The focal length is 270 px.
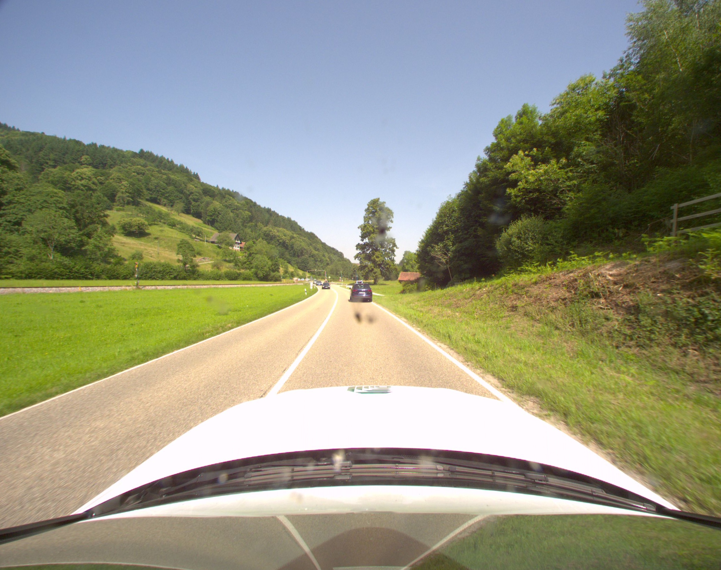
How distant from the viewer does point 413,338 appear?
754cm

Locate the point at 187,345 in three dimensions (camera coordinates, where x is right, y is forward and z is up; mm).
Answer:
(-4673, 7098, -1612)

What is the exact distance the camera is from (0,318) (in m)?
15.7

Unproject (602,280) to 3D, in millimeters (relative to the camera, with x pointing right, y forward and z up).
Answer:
(6280, 7152, 75)

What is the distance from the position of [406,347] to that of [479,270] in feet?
117

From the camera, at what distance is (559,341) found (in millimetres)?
5928

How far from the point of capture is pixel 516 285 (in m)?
10.1

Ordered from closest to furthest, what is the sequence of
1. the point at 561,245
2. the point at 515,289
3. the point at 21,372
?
1. the point at 21,372
2. the point at 515,289
3. the point at 561,245

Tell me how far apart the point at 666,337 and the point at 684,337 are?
248 mm

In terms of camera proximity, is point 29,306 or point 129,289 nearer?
point 29,306

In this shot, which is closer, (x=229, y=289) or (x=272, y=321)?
(x=272, y=321)

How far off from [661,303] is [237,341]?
9.73 metres

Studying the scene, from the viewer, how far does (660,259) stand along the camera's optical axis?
6557 millimetres

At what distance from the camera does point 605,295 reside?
676 cm

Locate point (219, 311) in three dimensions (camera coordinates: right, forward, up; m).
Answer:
(-11.24, 20.73, -2.12)

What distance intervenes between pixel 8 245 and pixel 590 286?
10669 centimetres

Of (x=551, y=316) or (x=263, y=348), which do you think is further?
(x=551, y=316)

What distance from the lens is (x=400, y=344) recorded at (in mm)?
6792

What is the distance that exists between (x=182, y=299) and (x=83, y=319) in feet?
58.1

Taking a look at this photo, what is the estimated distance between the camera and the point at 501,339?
21.3 ft

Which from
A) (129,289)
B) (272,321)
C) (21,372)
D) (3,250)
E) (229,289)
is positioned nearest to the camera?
(21,372)

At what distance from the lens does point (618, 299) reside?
6.35 meters

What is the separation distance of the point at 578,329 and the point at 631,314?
0.98 meters
